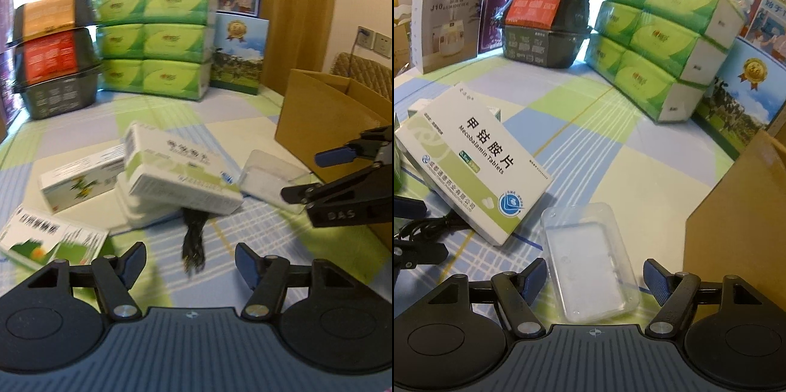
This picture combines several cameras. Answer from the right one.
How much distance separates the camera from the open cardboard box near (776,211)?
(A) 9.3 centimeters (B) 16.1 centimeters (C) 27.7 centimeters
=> (A) 9.3 centimeters
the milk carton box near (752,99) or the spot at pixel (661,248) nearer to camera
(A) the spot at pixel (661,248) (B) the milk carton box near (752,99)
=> (A) the spot at pixel (661,248)
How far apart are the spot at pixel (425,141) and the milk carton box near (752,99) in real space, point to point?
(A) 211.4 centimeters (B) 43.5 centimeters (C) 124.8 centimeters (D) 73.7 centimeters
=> (B) 43.5 centimeters
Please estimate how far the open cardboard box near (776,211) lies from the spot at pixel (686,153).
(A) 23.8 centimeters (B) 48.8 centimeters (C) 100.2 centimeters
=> (A) 23.8 centimeters
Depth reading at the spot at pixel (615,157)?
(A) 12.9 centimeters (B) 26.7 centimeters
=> (B) 26.7 centimeters
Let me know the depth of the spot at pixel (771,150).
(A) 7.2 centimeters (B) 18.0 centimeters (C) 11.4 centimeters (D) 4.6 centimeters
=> (C) 11.4 centimeters
